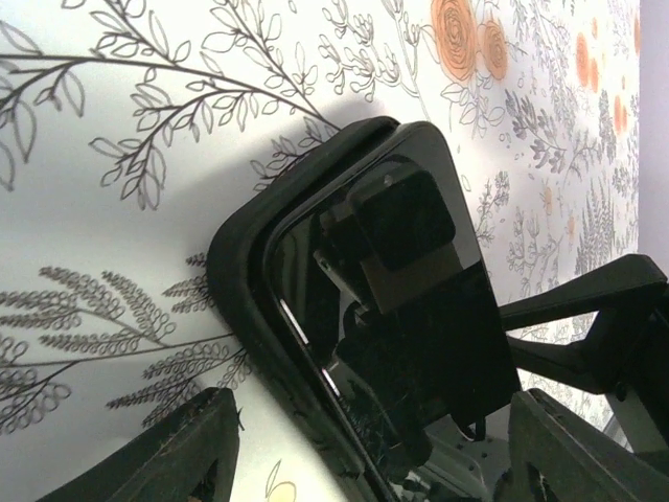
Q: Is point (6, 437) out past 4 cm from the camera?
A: yes
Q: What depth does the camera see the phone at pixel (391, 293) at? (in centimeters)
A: 11.0 cm
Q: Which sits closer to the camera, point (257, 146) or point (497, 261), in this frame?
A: point (257, 146)
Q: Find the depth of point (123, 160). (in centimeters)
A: 8.5 cm
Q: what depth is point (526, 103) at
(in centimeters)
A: 23.9 cm
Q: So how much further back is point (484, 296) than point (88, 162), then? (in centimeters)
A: 4.7 cm
